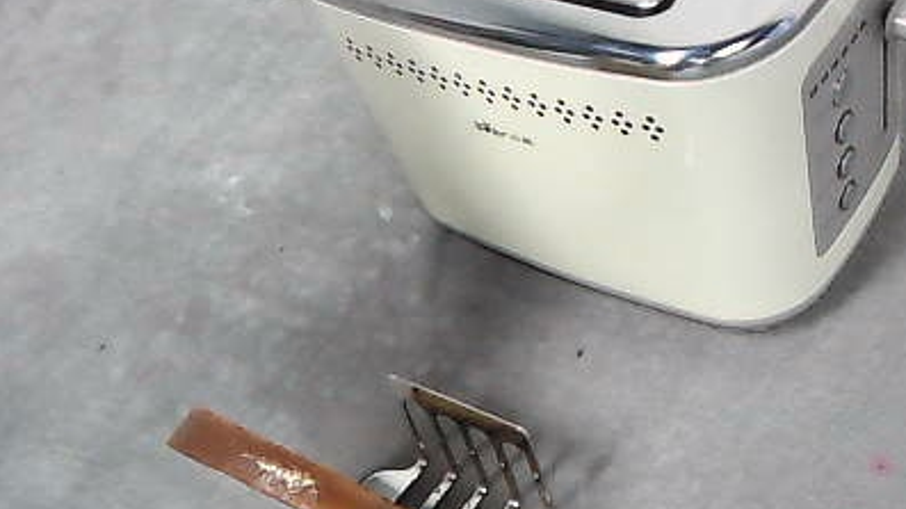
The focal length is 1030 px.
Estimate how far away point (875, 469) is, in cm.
44.6
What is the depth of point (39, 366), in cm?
61.5
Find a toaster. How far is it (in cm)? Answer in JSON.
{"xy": [617, 49], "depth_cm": 36.6}
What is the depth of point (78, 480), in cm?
56.0
